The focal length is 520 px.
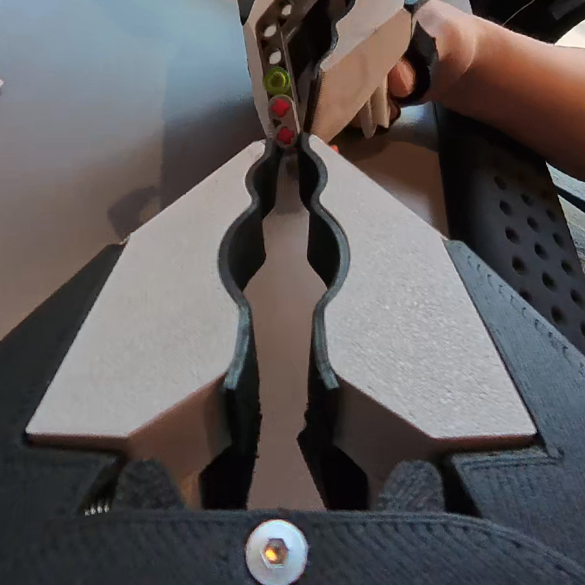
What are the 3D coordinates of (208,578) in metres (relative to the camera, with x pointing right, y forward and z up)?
(-0.008, 0.055, -0.025)

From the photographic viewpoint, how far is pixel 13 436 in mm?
70

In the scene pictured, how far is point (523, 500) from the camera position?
6.4 cm

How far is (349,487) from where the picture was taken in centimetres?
19.7

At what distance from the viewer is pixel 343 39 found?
16.2cm

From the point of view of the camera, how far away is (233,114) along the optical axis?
0.24 m

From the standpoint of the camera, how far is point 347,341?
80 mm

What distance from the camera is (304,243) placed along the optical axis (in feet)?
0.77

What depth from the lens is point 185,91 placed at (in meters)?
0.23

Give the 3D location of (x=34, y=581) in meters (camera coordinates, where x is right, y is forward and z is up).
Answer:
(-0.024, 0.055, -0.025)

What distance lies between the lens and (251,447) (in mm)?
184

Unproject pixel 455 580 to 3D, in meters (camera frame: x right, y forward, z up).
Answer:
(0.015, 0.055, -0.025)
